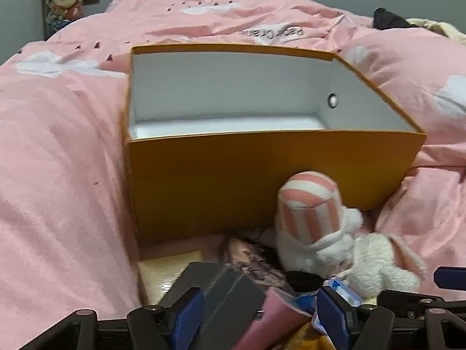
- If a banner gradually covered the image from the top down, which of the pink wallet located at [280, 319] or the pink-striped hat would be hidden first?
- The pink-striped hat.
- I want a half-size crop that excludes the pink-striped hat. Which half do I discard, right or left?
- Right.
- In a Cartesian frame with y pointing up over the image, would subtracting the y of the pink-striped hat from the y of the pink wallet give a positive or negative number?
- Negative.
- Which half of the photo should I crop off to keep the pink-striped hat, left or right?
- Left.
